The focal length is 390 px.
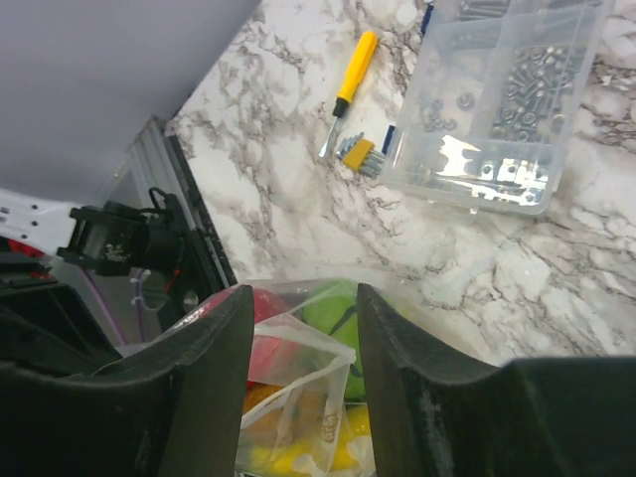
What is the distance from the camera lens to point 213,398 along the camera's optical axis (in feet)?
0.248

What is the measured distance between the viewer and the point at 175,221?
0.574 meters

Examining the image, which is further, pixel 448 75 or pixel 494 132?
pixel 448 75

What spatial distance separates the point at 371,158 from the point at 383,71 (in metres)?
0.102

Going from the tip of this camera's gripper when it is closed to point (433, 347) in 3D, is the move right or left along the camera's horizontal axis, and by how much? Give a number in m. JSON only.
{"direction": "right", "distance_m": 0.031}

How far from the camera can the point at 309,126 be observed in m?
0.468

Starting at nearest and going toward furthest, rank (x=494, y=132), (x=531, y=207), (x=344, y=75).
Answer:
(x=531, y=207), (x=494, y=132), (x=344, y=75)

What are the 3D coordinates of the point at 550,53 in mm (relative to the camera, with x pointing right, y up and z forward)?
(188, 153, 315)

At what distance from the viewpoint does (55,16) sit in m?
0.531

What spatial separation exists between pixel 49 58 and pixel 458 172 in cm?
60.1

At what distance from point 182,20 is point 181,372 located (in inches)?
26.58

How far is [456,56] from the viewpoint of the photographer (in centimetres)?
36.7

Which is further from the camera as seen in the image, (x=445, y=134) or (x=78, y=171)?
(x=78, y=171)

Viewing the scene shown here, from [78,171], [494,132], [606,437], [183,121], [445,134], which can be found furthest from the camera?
[78,171]

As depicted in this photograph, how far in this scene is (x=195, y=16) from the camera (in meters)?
0.607

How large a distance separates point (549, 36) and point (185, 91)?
58.3 cm

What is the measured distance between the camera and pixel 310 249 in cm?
42.8

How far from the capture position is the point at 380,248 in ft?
1.241

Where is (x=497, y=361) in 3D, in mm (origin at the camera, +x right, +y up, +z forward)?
(136, -93, 299)

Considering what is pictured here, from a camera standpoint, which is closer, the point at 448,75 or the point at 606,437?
the point at 606,437

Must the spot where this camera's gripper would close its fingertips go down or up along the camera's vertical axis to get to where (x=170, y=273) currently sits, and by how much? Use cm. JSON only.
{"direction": "down", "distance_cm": 2.6}

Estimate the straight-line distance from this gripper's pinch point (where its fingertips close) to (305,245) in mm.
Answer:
285

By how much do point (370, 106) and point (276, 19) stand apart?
0.244 meters

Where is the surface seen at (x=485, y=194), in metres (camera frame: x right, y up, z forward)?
(0.135, 0.038, 0.318)

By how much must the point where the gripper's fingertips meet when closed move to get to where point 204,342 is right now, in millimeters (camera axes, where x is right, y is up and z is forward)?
(-20, -4, -60)

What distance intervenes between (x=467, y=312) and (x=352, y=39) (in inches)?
13.29

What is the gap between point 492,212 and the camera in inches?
12.74
